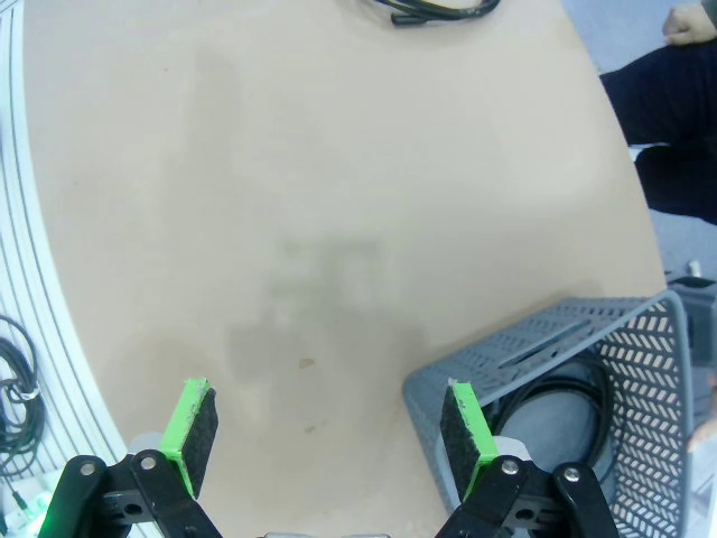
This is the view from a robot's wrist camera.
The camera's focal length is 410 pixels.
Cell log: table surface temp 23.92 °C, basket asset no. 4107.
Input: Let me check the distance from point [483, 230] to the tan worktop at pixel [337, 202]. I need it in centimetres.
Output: Straight line: 13.1 centimetres.
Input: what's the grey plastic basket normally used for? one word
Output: Storage
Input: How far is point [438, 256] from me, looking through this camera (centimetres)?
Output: Depth: 34.5 centimetres.
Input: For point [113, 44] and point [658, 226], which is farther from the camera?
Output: Point [658, 226] is the farther one.
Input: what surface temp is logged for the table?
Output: 23.92 °C
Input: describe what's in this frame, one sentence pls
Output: Two black gripper fingers with bright green tips reach over a mostly bare tan table, with a grey plastic basket holding black cable at the lower right, more cables at the left and top edges, and part of a person at the upper right.
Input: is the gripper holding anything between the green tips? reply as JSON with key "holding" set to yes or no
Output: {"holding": "no"}
